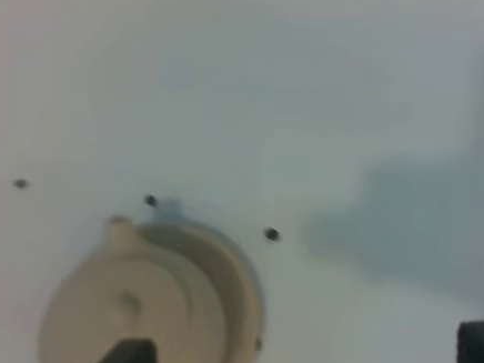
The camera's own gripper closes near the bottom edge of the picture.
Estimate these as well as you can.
The lateral offset of the teapot located at x=124, y=330 from the gripper fingertips is 65 millimeters to the left.
The depth of the teapot located at x=124, y=330 is 302 millimeters.
